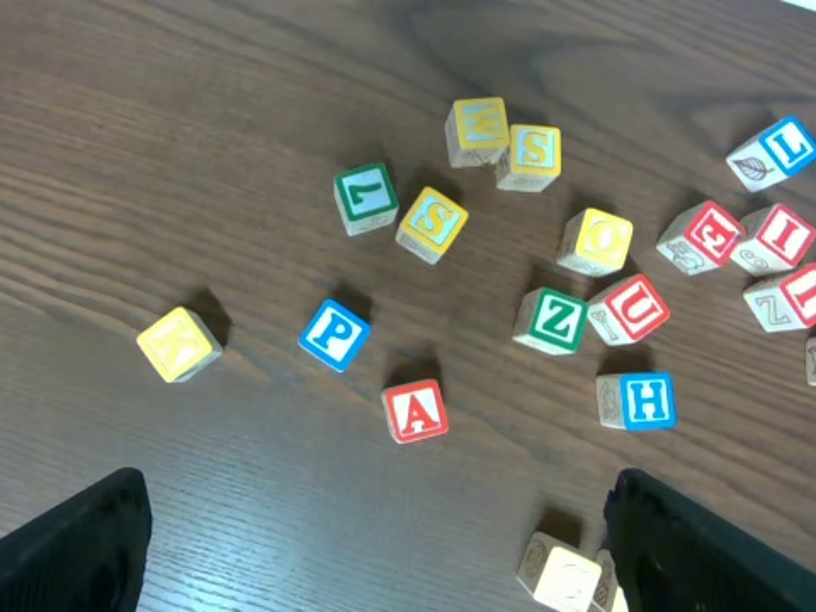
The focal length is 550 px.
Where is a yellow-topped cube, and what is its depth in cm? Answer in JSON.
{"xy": [478, 130], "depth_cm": 32.3}
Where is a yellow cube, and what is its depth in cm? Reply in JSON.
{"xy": [432, 223], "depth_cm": 31.4}
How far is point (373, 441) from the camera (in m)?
0.33
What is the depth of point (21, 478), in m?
0.31
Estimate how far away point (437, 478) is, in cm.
32.5
